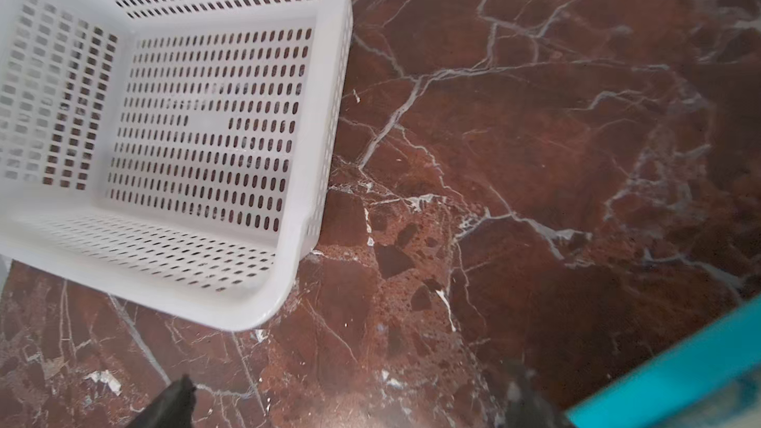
**A vertical line starts at the photo's centre and slides sideways. To cross the teal basket @ (x=672, y=383) before reaching a side edge, which way should it slide, right or left?**
right

**To hold on to the part of the teal basket @ (x=672, y=383) with a single half-width crop, which side should I cut away, right or left?**
left

